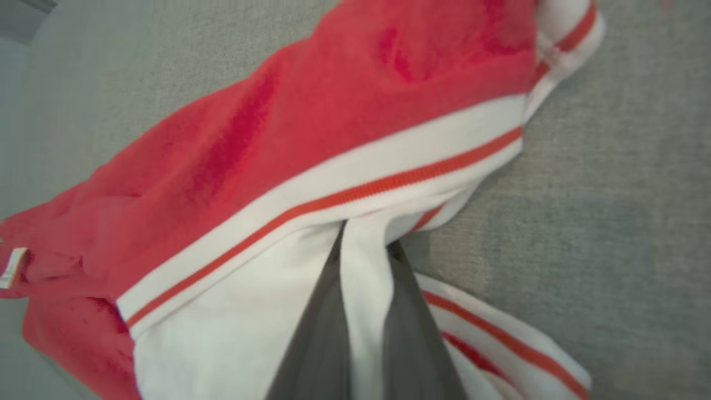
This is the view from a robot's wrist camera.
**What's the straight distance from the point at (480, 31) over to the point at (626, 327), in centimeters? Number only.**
8.9

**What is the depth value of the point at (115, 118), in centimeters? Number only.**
19.7

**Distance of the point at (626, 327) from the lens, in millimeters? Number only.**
67

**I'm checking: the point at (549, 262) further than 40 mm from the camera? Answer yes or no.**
Yes.

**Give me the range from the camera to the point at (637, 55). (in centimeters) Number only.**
6.9

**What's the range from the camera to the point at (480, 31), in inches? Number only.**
3.0

